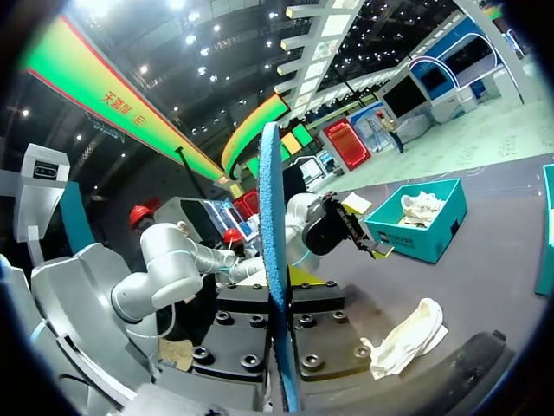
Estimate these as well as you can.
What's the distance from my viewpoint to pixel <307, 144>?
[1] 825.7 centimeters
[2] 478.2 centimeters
1
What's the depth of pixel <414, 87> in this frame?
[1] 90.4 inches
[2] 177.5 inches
2
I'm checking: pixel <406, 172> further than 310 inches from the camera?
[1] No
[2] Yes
1
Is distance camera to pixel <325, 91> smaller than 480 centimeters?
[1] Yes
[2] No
2
